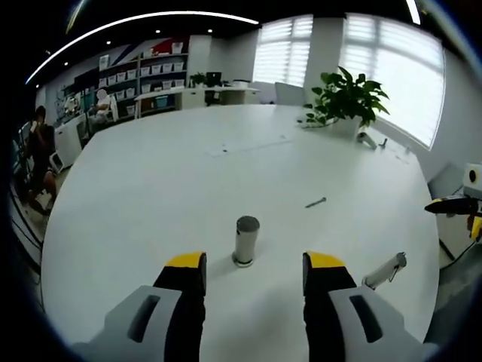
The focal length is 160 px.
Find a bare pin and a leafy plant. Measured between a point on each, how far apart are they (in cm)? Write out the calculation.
Bare pin: pixel (245, 239), depth ≈ 13.4 cm
Leafy plant: pixel (348, 96), depth ≈ 58.4 cm
Difference across the image ≈ 66.6 cm
Depth difference = 58.4 - 13.4 = 45.0 cm
Straight-line distance = sqrt(difference across the image^2 + depth difference^2) = sqrt(66.6^2 + 45.0^2) = 80.4 cm
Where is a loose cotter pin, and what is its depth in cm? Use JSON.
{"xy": [315, 203], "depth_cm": 25.9}
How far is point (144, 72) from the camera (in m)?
2.91
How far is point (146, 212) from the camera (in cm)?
19.8
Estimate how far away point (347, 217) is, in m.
0.24
